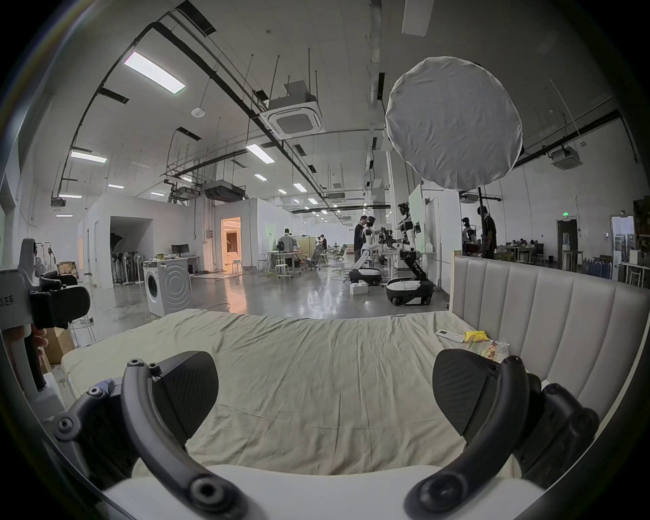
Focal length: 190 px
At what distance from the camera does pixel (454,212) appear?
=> Its depth is about 236cm.
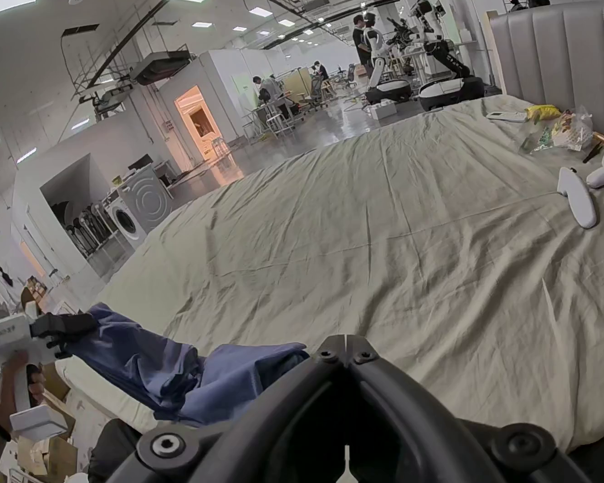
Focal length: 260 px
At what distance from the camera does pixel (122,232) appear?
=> Its depth is about 277cm.
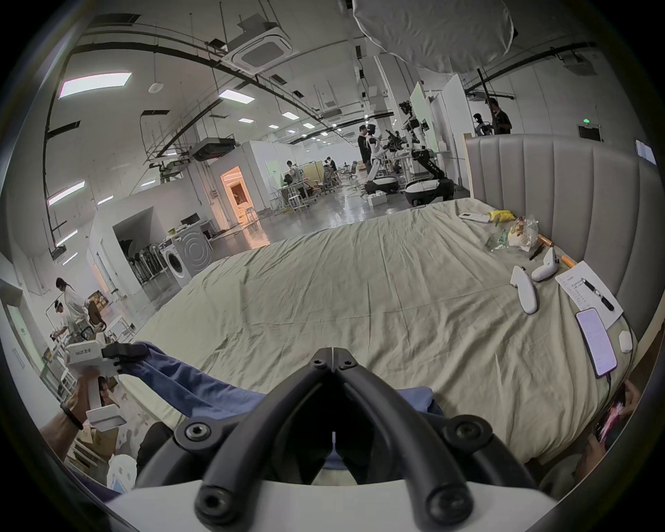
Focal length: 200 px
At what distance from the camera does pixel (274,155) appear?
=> Its depth is about 681cm.
